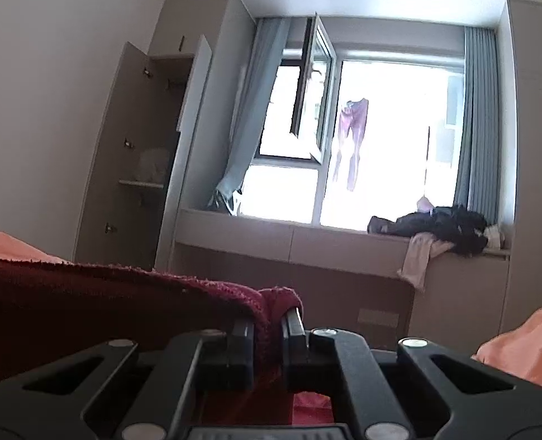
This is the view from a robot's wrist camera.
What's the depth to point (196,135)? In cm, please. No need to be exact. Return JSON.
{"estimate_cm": 231}

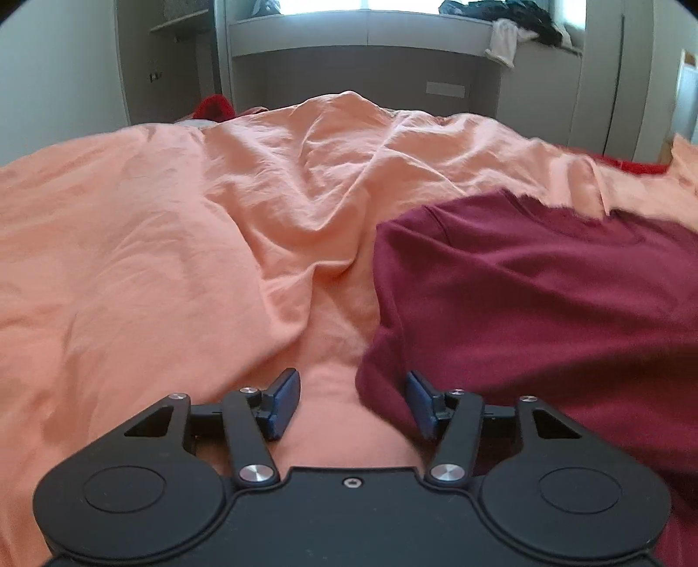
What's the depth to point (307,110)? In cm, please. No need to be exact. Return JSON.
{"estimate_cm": 46}

